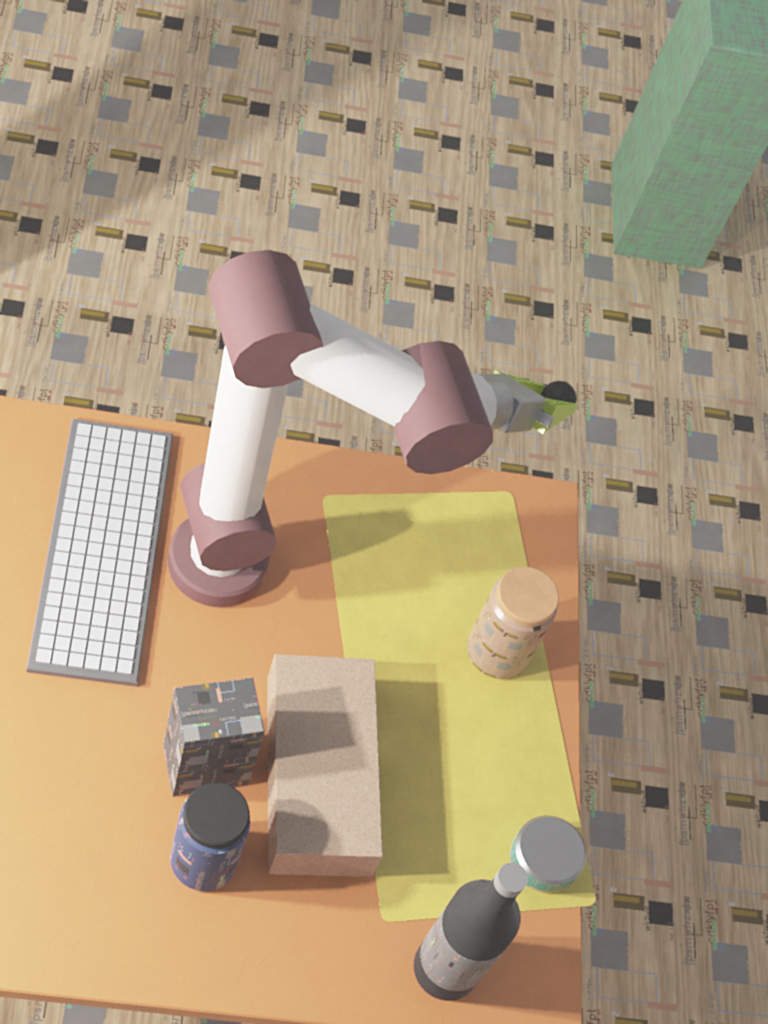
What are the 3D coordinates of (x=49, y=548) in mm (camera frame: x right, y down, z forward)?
(-407, 44, 2103)

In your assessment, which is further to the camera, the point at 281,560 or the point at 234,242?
the point at 234,242

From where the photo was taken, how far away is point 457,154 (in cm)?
353.3

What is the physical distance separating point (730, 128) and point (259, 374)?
5.658 feet

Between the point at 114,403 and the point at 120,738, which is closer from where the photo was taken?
the point at 120,738

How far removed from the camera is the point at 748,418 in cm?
331.7

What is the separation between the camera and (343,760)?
1.971 meters

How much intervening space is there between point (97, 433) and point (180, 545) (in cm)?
20.0

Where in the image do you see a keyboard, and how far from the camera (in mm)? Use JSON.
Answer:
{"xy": [101, 554], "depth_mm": 2111}

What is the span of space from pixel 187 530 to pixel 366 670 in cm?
29.0

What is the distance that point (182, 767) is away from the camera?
1.911 meters

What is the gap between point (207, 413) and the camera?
121.61 inches

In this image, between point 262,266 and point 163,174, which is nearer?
point 262,266

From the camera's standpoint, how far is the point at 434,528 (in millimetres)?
2236

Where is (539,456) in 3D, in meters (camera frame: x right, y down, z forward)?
(0.286, -0.102, 3.177)

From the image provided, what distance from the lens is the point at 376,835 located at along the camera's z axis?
76.03 inches

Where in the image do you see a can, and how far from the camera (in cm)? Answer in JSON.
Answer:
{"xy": [549, 853], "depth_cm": 199.4}

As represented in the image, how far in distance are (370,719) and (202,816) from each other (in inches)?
10.45

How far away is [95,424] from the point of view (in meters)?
2.207
